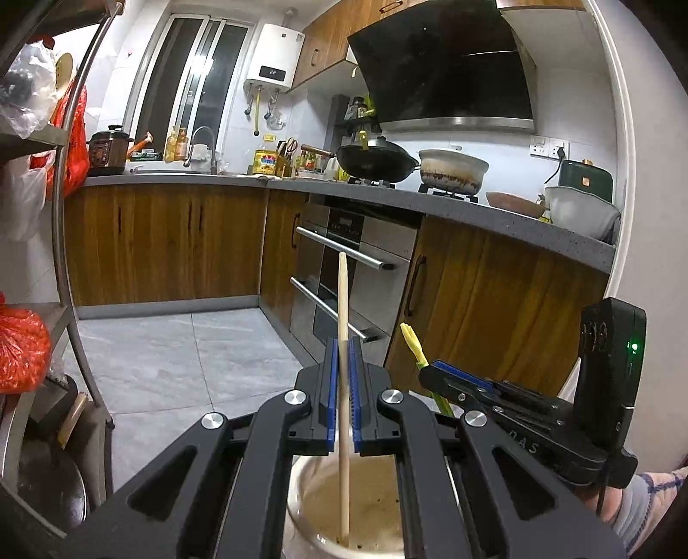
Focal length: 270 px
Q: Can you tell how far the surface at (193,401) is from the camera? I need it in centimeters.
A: 80.6 cm
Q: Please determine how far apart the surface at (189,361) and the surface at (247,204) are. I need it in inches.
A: 34.1 in
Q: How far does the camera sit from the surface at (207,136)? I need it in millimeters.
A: 1490 mm
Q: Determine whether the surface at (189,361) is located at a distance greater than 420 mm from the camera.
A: yes
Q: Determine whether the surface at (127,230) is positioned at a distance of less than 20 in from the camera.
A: no
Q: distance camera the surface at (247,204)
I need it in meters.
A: 1.349 m
